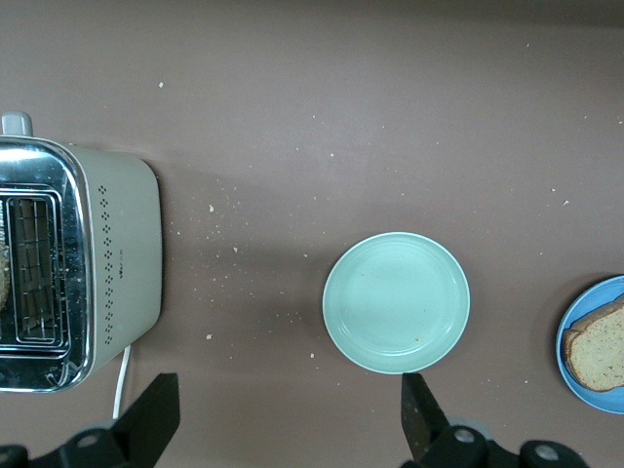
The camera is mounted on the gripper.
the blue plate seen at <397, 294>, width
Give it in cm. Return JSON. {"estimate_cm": 19.7}
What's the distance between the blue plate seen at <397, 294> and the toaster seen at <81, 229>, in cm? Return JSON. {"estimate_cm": 38.3}
